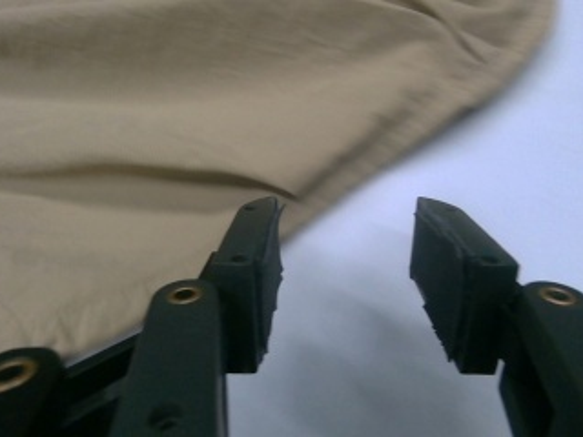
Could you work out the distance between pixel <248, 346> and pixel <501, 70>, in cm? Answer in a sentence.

The 3D distance between pixel <248, 346> and pixel <501, 70> comes to 17.3 centimeters.

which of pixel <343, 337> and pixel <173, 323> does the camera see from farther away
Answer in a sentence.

Comparing pixel <173, 323> and pixel <343, 337>, the more distant object is pixel <343, 337>.

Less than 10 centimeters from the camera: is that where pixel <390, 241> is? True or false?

false

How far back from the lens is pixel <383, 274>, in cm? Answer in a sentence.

Measured from the camera, pixel <383, 274> is 14.3 centimeters away.

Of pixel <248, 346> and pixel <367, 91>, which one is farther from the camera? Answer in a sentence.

Comparing pixel <248, 346> and pixel <367, 91>, the more distant object is pixel <367, 91>.

